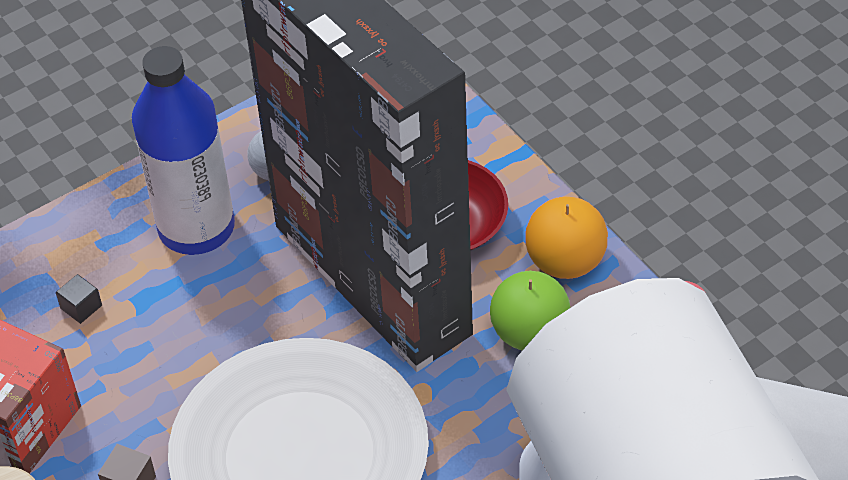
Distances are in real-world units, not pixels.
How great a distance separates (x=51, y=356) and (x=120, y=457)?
9.0cm

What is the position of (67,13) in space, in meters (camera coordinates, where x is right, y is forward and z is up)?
(-0.495, 2.727, 0.315)

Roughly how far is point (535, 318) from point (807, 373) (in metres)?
0.909

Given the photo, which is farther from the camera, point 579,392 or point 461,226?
point 461,226

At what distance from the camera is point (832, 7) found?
2.679 meters

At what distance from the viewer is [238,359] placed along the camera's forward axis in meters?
1.510

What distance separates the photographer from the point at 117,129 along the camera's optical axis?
101.92 inches

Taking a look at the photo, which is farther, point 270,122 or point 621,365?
point 270,122

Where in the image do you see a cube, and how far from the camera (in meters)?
[78, 298], 1.543 meters

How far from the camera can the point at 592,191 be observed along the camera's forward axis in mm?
2493

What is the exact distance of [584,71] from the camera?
2.622m

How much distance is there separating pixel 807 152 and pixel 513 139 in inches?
37.62

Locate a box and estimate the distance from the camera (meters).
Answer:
(369, 162), 1.368 meters

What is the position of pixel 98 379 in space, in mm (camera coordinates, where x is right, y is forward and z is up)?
(-253, 1523, -108)

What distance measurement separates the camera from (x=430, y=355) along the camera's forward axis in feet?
4.963

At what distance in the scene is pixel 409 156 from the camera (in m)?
1.322

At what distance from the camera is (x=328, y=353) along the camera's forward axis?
1513 millimetres

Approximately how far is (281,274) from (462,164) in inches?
10.46

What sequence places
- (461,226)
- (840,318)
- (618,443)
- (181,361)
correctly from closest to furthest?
(618,443)
(461,226)
(181,361)
(840,318)
